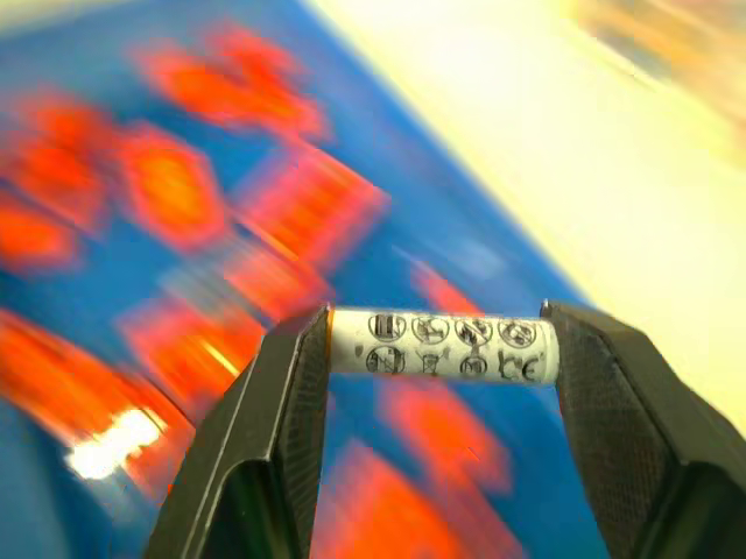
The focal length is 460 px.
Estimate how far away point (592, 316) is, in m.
0.086
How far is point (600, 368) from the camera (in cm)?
7.4
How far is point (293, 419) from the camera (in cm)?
6.7
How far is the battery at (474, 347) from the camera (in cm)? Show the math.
Physical size ≈ 4.6 cm
Edges: (331, 340), (558, 352)
Size in pixels = √((558 − 331)² + (352 − 340)²) = 227 px
Depth = focal length × physical size ÷ size in pixels = 460 × 4.6 ÷ 227 = 9.3 cm
